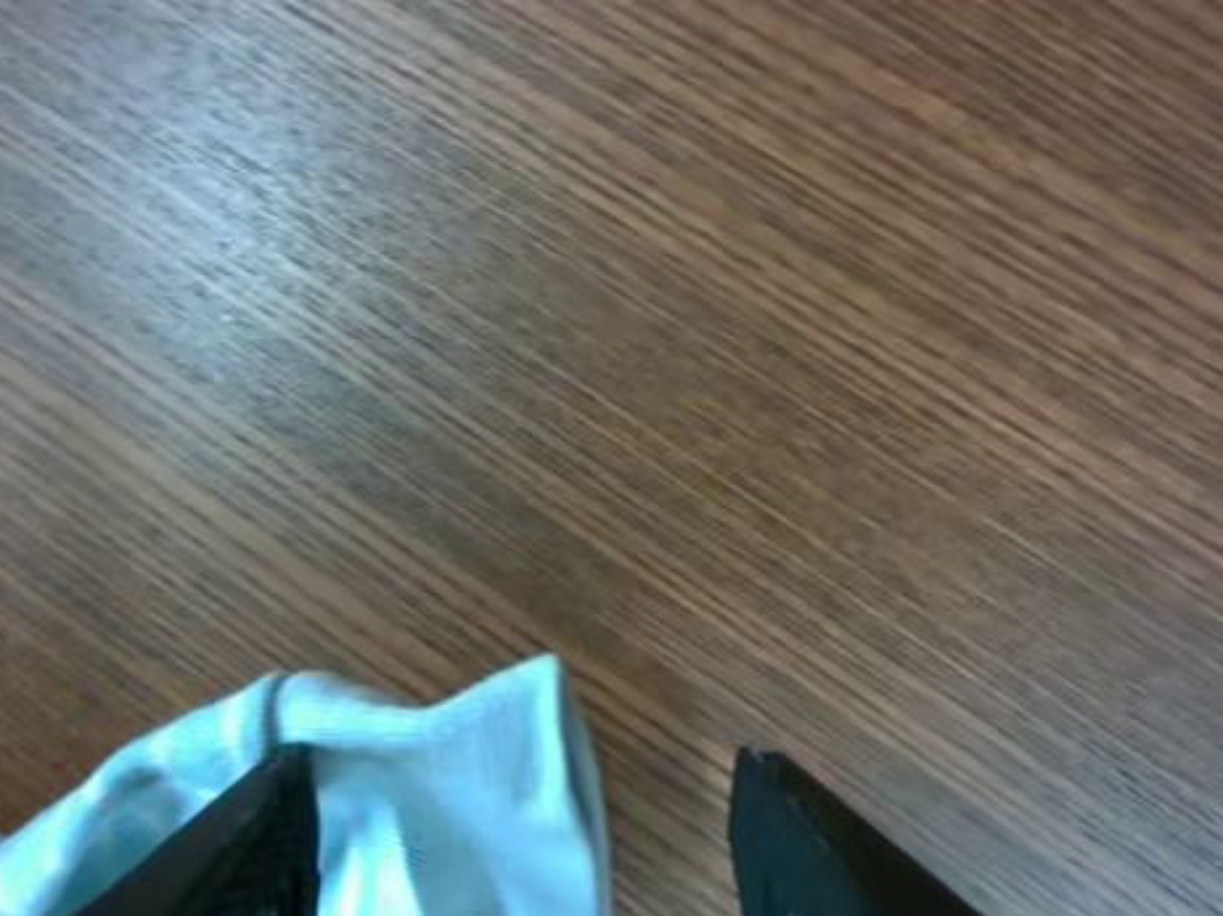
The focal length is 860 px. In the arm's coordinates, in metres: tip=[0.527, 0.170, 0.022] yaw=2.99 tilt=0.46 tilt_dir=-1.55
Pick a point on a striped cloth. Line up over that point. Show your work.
Striped cloth: at (461, 822)
Going straight down, the gripper lands at: (561, 725)
Error right in the picture ≈ -0.015 m
Error up in the picture ≈ -0.014 m
Picture right, in the arm's axes = (cos(yaw), sin(yaw)) = (cos(2.99), sin(2.99)) = (-0.989, 0.151)
Picture up, in the arm's axes = (-sin(yaw), cos(yaw)) = (-0.151, -0.989)
Move = error right × picture right + error up × picture up = -0.015 × (-0.989, 0.151) + (-0.014) × (-0.151, -0.989) = (0.017, 0.012) m
New position = tip + move = (0.527, 0.170) + (0.017, 0.012) = (0.544, 0.182) m
Distance to move = √(0.017² + 0.012²) = 0.021 m
Lined up already (within 0.02 m)? 0.021 ≥ 0.02, so no
